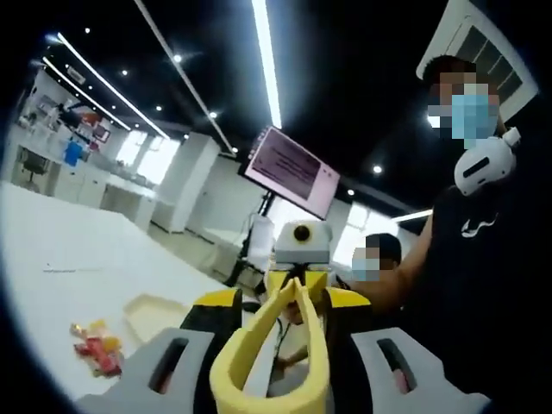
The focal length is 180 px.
Query: Compute the depth of the pale tray at (156, 312) in camera coordinates.
[a] 0.6 feet
[b] 1.1 feet
[c] 2.0 feet
Result: b
Query: Tell me the distance from the viewpoint to point (303, 265).
[a] 0.8 feet
[b] 1.2 feet
[c] 3.2 feet
[d] 2.0 feet
Result: a
Query: Estimate, in the real 3D scene, the distance from point (299, 77) to point (241, 78).
[a] 1.7 feet
[b] 3.1 feet
Result: b
Query: Which one's further back, point (299, 77) or point (241, 78)?
[a] point (241, 78)
[b] point (299, 77)
Result: a
Query: Which one is closer to the lens, point (177, 149) or point (156, 298), in this image?
[a] point (177, 149)
[b] point (156, 298)
Result: b
Query: Point (237, 273) — depth?
[a] 2.2 feet
[b] 3.4 feet
Result: b
Query: For this image, determine the depth of point (260, 104).
[a] 25.1 feet
[b] 15.0 feet
[c] 9.0 feet
Result: c
